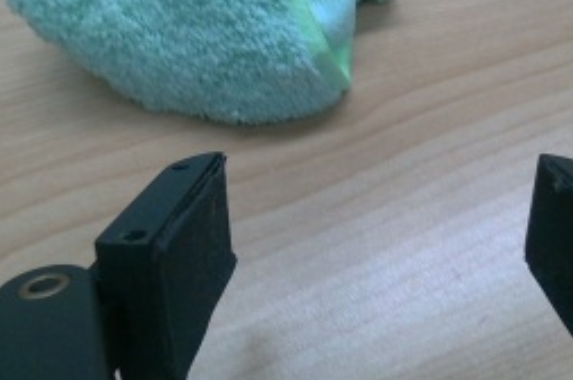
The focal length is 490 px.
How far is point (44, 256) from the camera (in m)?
0.144
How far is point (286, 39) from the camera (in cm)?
15.0
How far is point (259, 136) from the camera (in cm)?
17.1
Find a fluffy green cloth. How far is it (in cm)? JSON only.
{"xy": [200, 10], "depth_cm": 14.8}
